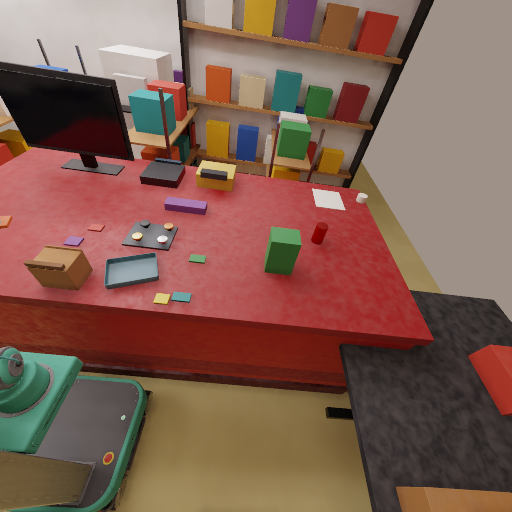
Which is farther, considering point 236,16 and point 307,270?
point 236,16

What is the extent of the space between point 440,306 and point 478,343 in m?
0.242

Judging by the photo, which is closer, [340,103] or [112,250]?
[112,250]

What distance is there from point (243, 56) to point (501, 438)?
10.486 feet

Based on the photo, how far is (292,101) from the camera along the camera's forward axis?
2409mm

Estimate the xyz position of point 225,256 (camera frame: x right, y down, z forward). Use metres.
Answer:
(-0.164, 0.003, 1.274)

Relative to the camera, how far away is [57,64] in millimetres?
2669

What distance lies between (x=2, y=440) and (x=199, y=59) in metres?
2.971

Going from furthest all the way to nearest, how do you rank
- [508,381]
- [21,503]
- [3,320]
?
[3,320] → [508,381] → [21,503]

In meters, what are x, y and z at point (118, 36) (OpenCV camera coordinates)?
(-1.436, -2.293, 2.477)

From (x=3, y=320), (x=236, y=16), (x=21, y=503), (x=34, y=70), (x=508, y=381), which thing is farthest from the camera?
(x=236, y=16)

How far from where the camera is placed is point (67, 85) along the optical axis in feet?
4.223

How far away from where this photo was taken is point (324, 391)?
1.696 meters

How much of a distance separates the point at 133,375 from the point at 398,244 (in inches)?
125.76

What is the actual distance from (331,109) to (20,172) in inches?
109.63

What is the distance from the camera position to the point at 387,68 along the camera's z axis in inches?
90.96

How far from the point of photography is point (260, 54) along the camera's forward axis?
2.277 m

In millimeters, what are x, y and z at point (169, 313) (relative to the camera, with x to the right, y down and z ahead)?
(-369, 245, 1010)

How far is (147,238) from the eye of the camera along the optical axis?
1275 millimetres

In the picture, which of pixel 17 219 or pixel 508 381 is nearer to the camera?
pixel 508 381

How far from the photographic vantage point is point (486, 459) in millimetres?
922

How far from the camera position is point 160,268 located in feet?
3.819

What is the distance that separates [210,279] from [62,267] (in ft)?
1.914
